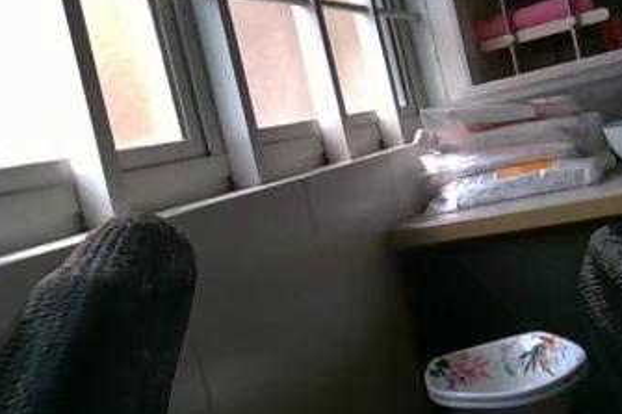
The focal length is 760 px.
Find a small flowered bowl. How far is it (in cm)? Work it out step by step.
Position in the image: (507, 375)
Opposite edges: (445, 409), (588, 369)
Apparent size = sqrt((588 - 445)**2 + (409 - 369)**2) = 148 px
Actual size ~ 12.8 cm
Distance from the camera = focal length * actual size / apparent size = 760 * 12.8 / 148 = 65.7 cm
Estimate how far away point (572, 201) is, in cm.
77.6
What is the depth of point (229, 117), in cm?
75.8
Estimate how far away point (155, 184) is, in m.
0.66
